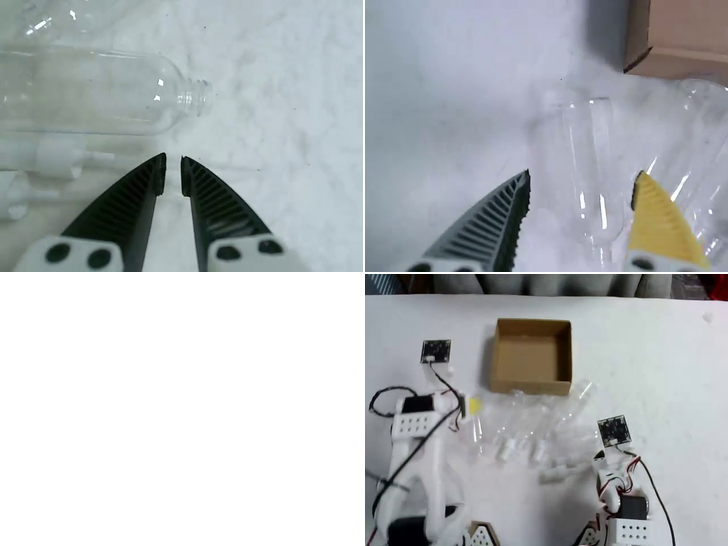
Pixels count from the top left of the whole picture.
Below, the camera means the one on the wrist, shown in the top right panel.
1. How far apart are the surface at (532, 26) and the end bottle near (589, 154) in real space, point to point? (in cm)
approx. 10.5 centimeters
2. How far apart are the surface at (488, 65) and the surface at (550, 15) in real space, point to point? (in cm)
approx. 6.0 centimeters
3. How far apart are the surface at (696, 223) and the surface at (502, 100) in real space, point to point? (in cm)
approx. 17.3 centimeters
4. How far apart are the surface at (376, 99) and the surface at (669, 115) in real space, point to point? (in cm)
approx. 22.3 centimeters
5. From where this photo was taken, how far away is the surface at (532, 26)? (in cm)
approx. 19.4 centimeters
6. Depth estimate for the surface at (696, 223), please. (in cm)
approx. 19.2 centimeters
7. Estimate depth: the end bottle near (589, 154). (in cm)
approx. 19.3 centimeters
